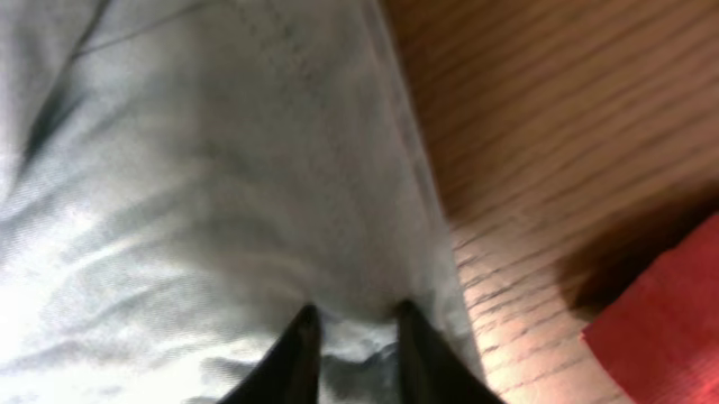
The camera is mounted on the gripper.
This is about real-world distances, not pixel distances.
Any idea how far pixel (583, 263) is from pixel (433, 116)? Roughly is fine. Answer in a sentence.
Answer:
Measured point to point, pixel (583, 263) and pixel (433, 116) are 2 in apart.
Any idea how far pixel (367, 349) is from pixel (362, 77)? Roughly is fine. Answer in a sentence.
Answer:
Measured point to point, pixel (367, 349) and pixel (362, 77) are 3 in apart.
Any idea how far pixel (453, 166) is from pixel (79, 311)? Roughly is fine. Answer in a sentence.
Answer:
Measured point to point, pixel (453, 166) and pixel (79, 311) are 4 in apart.
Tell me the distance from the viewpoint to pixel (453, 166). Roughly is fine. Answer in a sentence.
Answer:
Pixel (453, 166) sits 3 in from the camera.
